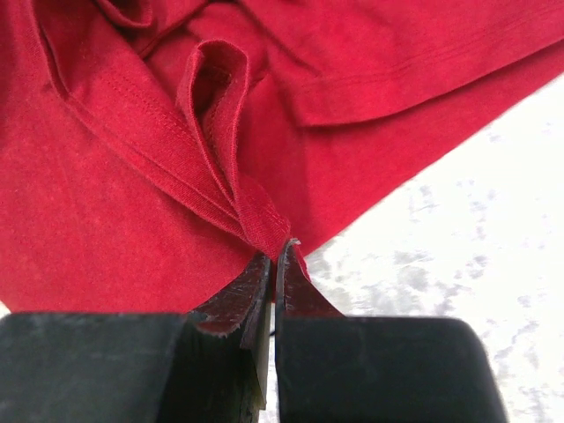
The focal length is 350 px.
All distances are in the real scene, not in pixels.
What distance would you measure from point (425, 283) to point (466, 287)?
0.03 meters

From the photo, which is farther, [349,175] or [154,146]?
[349,175]

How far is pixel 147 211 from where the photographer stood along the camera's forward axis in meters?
0.19

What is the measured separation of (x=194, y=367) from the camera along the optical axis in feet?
0.13

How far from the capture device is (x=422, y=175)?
0.21 meters

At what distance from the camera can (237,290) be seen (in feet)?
0.31

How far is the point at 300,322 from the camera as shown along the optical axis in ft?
0.11

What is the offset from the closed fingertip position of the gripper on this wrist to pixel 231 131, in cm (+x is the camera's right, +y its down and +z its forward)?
(-1.8, -5.0, -0.8)

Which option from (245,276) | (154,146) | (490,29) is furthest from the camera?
(490,29)

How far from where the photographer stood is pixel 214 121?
15.8 centimetres

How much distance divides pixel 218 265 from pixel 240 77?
0.322 feet

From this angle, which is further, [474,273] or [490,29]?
[474,273]

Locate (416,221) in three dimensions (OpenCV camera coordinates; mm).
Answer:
(79, 7, 214)

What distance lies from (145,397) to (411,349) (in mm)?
24

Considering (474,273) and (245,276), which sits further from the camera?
(474,273)

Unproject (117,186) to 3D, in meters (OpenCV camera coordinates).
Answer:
(-0.093, -0.013, 0.188)

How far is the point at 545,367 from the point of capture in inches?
9.07

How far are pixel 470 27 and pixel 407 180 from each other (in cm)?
8.9

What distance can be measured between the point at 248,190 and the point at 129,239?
82 mm

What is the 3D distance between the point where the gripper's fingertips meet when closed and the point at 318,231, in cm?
6.0

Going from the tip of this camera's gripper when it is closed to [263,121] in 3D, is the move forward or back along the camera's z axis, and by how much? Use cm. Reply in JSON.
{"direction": "forward", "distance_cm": 4.0}

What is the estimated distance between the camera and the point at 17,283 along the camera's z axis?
19.8 centimetres

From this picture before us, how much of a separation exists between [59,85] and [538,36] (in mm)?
249

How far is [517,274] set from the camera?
22.1 cm

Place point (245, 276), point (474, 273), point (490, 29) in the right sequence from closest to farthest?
point (245, 276)
point (490, 29)
point (474, 273)

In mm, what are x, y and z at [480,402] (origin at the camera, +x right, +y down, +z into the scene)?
(16, 16, 29)

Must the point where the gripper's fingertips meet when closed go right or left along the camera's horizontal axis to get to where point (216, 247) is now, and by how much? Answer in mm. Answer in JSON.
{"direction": "left", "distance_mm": 34}
